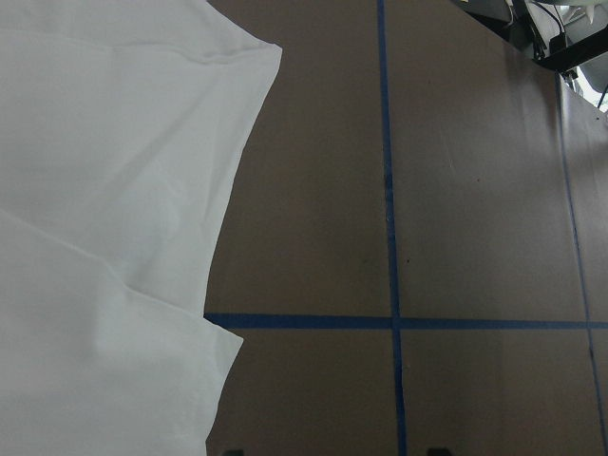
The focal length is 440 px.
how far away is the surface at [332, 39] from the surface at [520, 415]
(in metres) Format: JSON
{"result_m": 0.435}

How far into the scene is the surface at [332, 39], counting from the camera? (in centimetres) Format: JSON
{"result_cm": 40.6}

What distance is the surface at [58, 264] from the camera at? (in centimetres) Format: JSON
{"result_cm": 22.8}

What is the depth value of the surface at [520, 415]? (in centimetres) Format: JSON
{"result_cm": 47.7}

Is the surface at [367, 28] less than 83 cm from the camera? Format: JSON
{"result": true}

